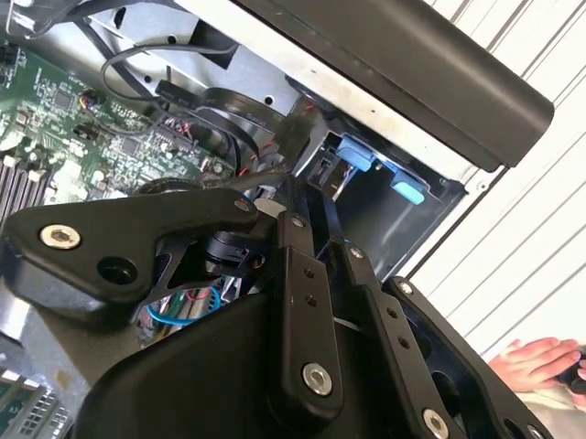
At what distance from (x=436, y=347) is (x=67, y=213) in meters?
0.099

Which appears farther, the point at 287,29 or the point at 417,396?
the point at 287,29

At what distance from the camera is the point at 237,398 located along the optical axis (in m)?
0.064

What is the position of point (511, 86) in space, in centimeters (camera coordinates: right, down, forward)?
(8.8, -5.3, 14.4)

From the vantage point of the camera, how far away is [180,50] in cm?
20.0

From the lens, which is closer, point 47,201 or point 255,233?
point 255,233

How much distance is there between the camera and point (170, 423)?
0.181 ft

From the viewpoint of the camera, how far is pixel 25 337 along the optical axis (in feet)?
0.217

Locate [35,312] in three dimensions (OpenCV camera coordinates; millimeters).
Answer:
(-46, 17, 64)

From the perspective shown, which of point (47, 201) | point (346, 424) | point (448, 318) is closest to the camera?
point (346, 424)

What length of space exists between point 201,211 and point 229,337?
0.038m

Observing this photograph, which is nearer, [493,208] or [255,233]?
[255,233]

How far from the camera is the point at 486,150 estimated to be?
0.151m

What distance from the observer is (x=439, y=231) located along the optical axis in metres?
0.173

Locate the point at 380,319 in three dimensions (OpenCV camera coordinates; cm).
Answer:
(2.2, 2.5, 9.0)

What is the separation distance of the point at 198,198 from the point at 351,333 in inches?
2.18

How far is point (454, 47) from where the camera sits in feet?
0.451

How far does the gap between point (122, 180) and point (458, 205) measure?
0.272 metres

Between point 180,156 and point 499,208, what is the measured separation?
0.298 meters

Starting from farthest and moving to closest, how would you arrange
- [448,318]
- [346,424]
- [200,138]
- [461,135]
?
[448,318] > [200,138] > [461,135] > [346,424]

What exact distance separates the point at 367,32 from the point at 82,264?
0.121 metres

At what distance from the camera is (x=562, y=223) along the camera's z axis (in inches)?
13.82

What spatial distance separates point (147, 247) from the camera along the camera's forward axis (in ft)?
0.257
